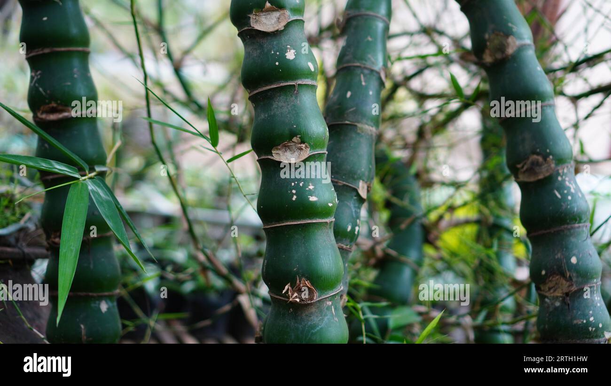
Q: How much distance separates the camera from the narrow green leaf at pixel (71, 240)? Tell me briefly.
A: I'd say 537 mm.
Q: What is the distance between the camera and pixel (588, 289)? Tell me briefly.
A: That's 604 mm.
Q: Is the camera more than 1000 mm away from pixel (505, 21)? True or false?
A: False
Q: Does pixel (534, 122) sit beyond the 400 mm mark from the camera? True or false?
A: True
Q: camera to pixel (371, 90) distance pls
Tell me briefly.
A: It's about 645 mm away.
Q: What is the distance between pixel (371, 90) and the narrow green leaf at pixel (71, 240), measured point to point? Tell me briefly.
A: Around 304 mm, point to point.
